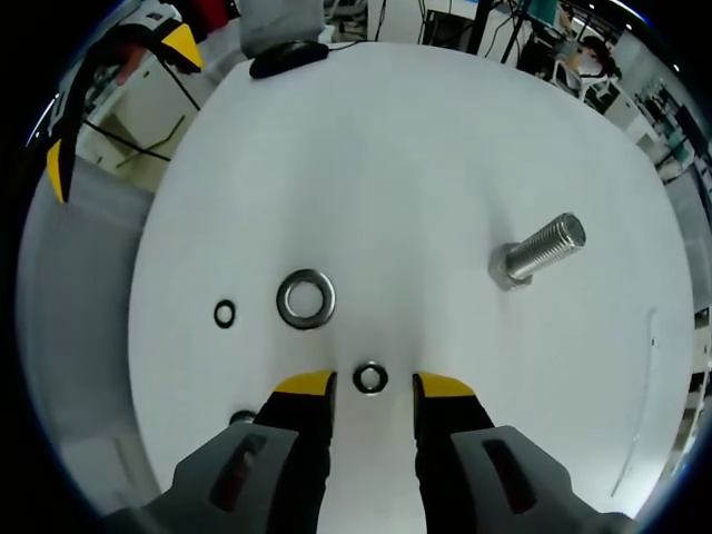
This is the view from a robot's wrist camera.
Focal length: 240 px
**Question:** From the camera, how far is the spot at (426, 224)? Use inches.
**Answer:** 5.7

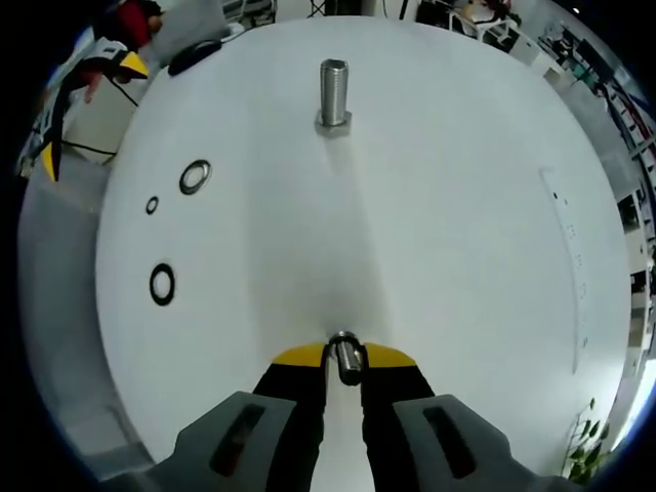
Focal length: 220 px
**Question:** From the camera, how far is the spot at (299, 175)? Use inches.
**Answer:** 6.1

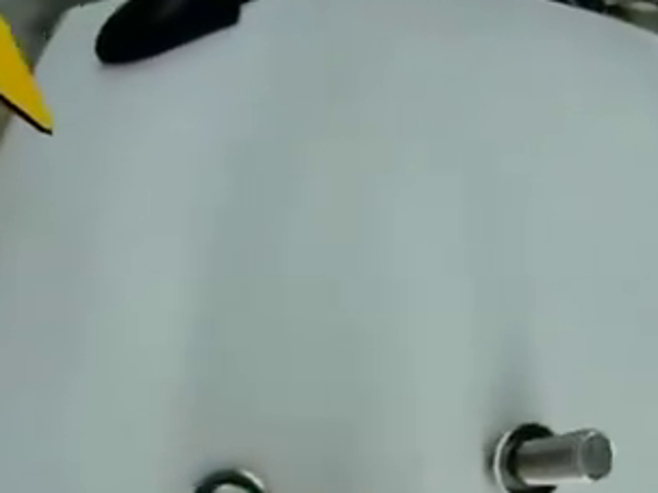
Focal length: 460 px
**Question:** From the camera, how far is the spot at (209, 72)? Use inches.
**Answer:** 11.2

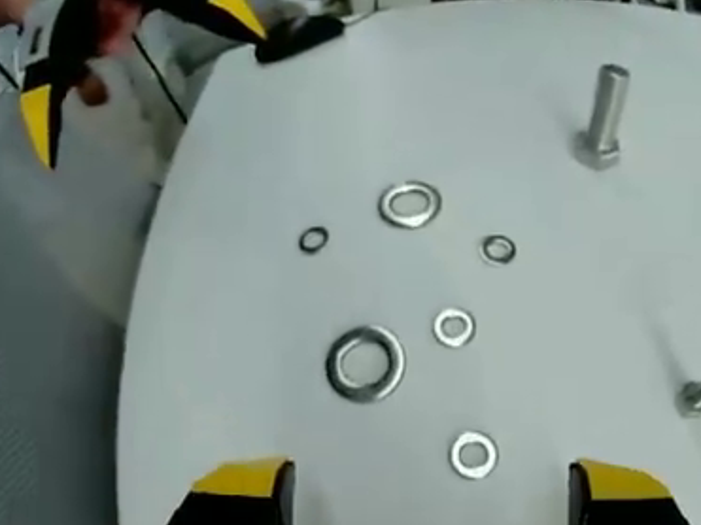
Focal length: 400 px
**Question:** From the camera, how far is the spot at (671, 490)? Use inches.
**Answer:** 4.0

